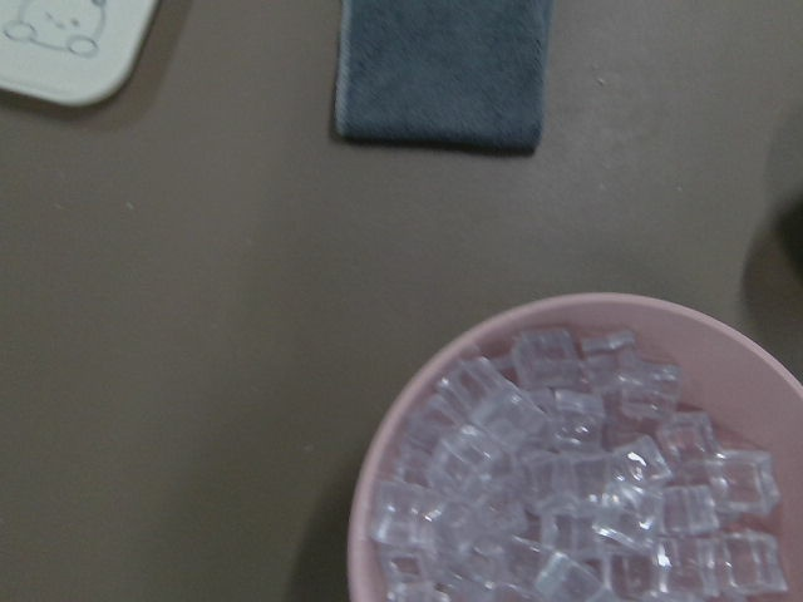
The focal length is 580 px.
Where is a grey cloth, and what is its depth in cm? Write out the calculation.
Position in the image: (447, 72)
Endpoints: (339, 61), (542, 76)
Size in pixels = sqrt((542 - 339)^2 + (76 - 61)^2) = 204 px
Physical size: about 12.1 cm
Distance from the camera = focal length * physical size / size in pixels = 580 * 12.1 / 204 = 34.4 cm
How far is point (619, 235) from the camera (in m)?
0.341
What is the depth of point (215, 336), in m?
0.331
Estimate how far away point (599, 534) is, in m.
0.266
